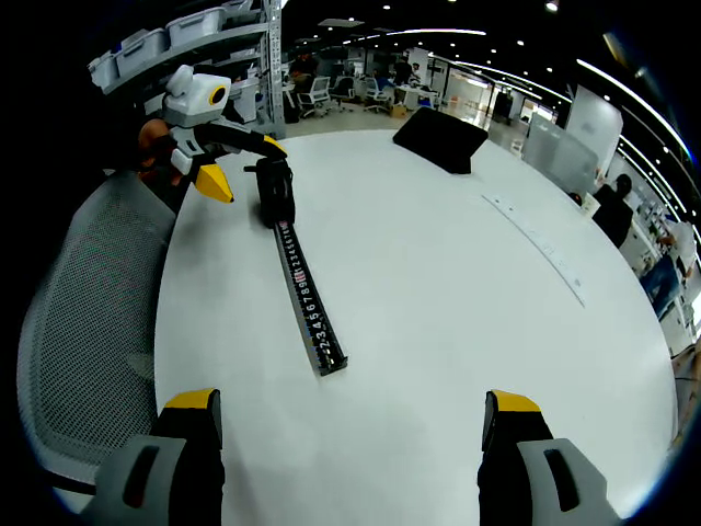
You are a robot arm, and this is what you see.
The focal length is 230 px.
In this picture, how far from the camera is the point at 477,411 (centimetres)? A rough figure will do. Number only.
16
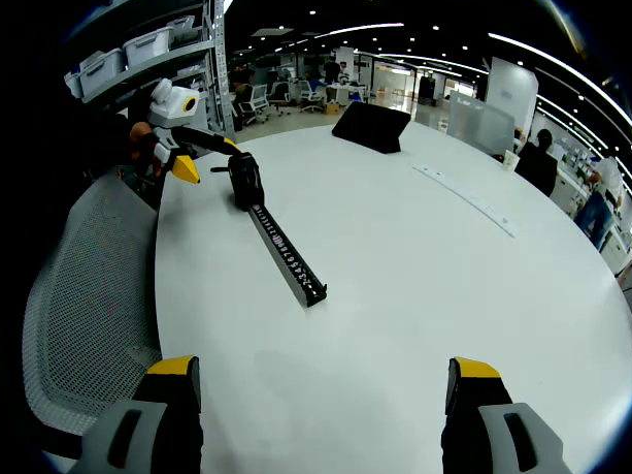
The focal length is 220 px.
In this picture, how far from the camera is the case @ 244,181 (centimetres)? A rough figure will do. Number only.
34
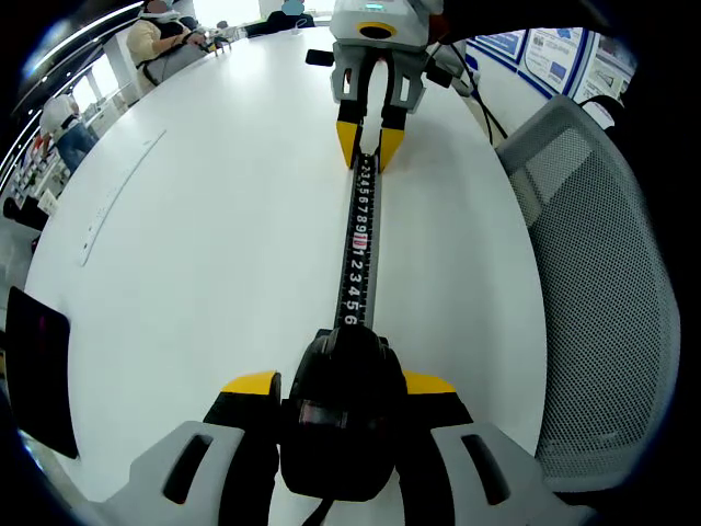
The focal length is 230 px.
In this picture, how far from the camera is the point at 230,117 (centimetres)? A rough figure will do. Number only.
29
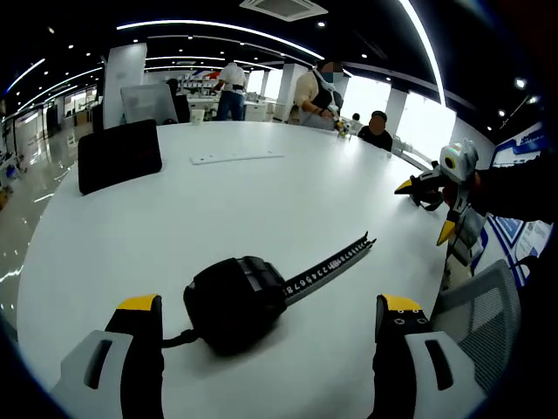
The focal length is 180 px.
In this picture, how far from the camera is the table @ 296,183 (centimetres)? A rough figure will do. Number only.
45
